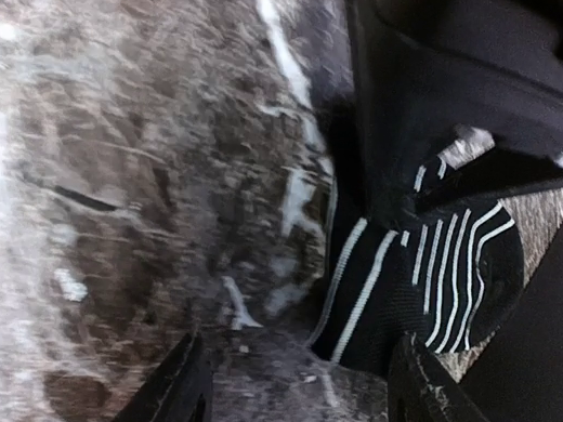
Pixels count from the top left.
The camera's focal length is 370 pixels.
1. Guess how far the spot at pixel 429,264 is from the lens.
approximately 141 mm
2. Tell me which of the spot at pixel 227,251 and the spot at pixel 496,120 sits nearer to the lens.
the spot at pixel 496,120
3. camera to the spot at pixel 494,223 distance pls
approximately 161 mm
4. Find the distance between the spot at pixel 500,308 and the camera.
approximately 167 mm
5. Depth to the spot at pixel 34,24, please.
approximately 68 mm
6. What's the depth to the spot at pixel 83,87?
approximately 76 mm
